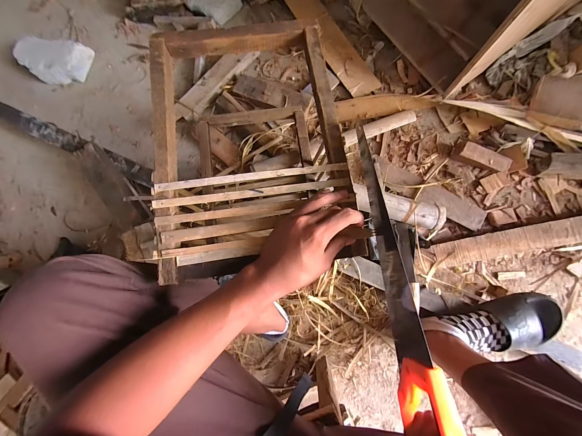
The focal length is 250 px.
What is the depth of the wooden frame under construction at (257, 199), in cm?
35.9
